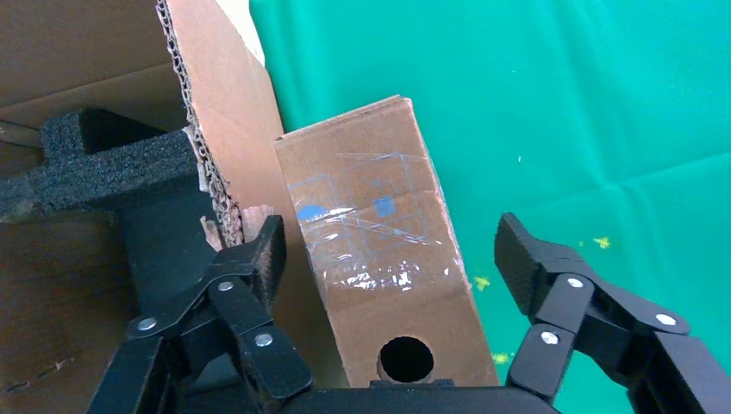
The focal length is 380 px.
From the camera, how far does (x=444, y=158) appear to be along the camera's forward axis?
0.33 meters

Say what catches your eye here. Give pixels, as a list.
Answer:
- box [380, 250]

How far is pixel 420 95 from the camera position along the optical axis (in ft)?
1.09
